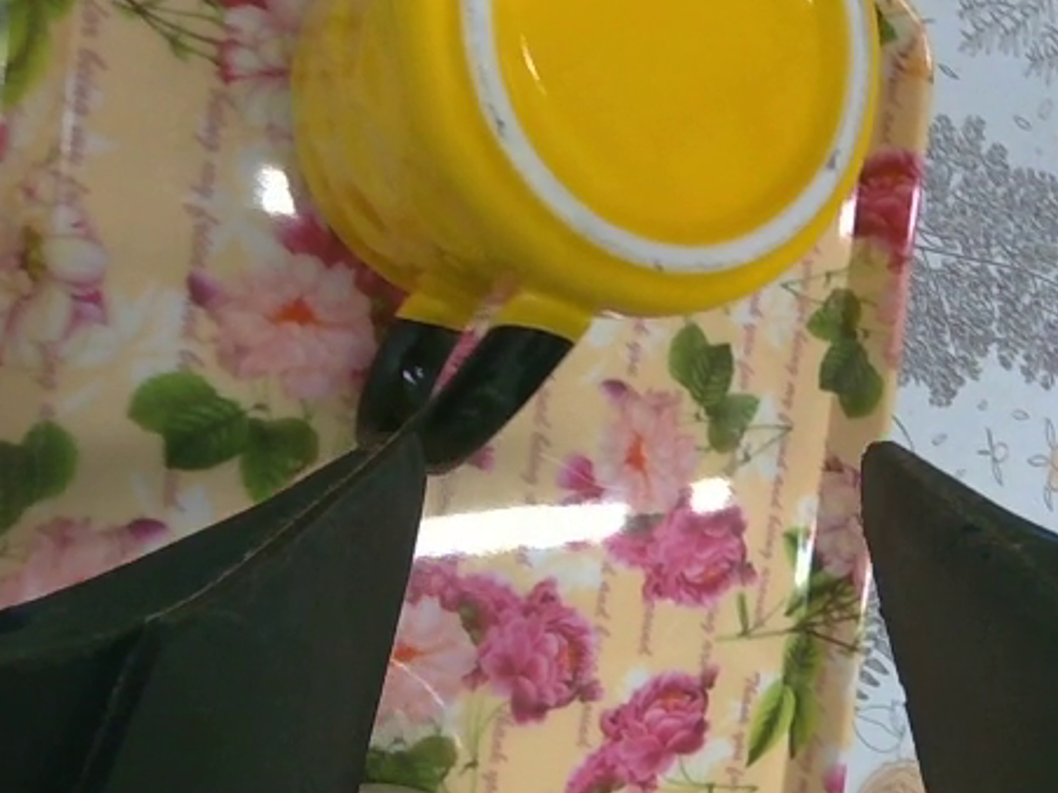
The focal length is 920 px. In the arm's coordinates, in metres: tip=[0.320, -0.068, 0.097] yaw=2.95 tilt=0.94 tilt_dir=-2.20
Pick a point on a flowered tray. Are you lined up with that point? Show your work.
Flowered tray: pixel (622, 665)
Spot straight below the gripper: (481, 406)
Gap right in the image: about 0.038 m
Gap up in the image: about -0.070 m
Image right, in the arm's axes = (cos(yaw), sin(yaw)) = (cos(2.95), sin(2.95)) = (-0.982, 0.190)
Image up, in the arm's axes = (-sin(yaw), cos(yaw)) = (-0.190, -0.982)
Move = gap right * image right + gap up * image up = 0.038 * (-0.982, 0.190) + (-0.070) * (-0.190, -0.982) = (-0.024, 0.076) m
Goal = tip + move = (0.320, -0.068) + (-0.024, 0.076) = (0.296, 0.008) m
Length of the move = sqrt((-0.024)^2 + 0.076^2) = 0.080 m
Lined up (within 0.02 m)? 0.080 >= 0.02, so no
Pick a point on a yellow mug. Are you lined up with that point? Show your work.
Yellow mug: pixel (589, 55)
Spot straight below the gripper: (481, 406)
Gap right in the image: about -0.017 m, ignoring height (the point only appears right of the landing spot because of the viewpoint)
Gap up in the image: about 0.059 m
Image right, in the arm's axes = (cos(yaw), sin(yaw)) = (cos(2.95), sin(2.95)) = (-0.982, 0.190)
Image up, in the arm's axes = (-sin(yaw), cos(yaw)) = (-0.190, -0.982)
Move = gap right * image right + gap up * image up = -0.017 * (-0.982, 0.190) + 0.059 * (-0.190, -0.982) = (0.005, -0.061) m
Goal = tip + move = (0.320, -0.068) + (0.005, -0.061) = (0.325, -0.129) m
Length of the move = sqrt(0.005^2 + (-0.061)^2) = 0.061 m
Lined up (within 0.02 m)? 0.061 >= 0.02, so no
